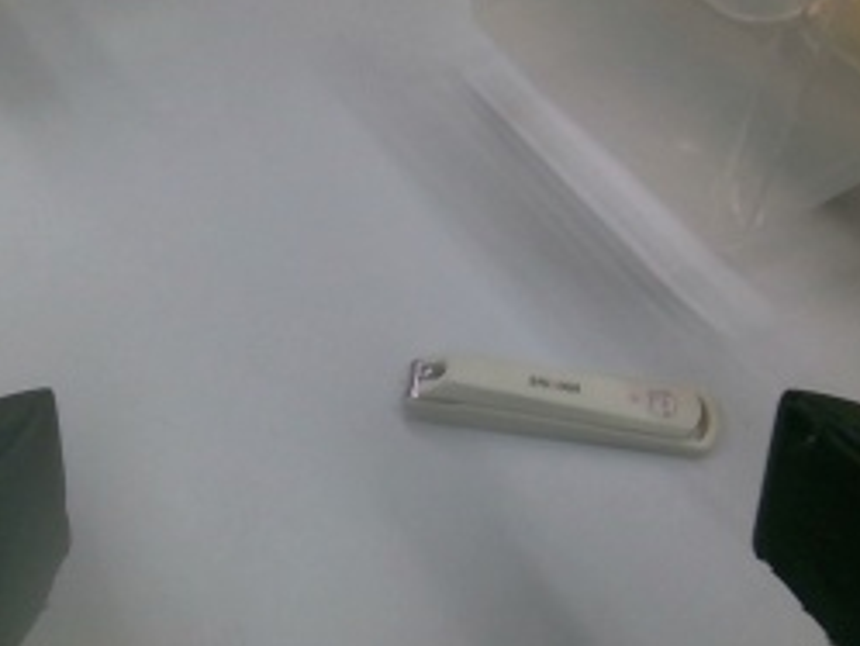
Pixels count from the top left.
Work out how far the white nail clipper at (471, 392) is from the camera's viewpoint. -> 6.9in
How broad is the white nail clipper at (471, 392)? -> 0.6in
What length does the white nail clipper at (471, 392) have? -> 2.8in
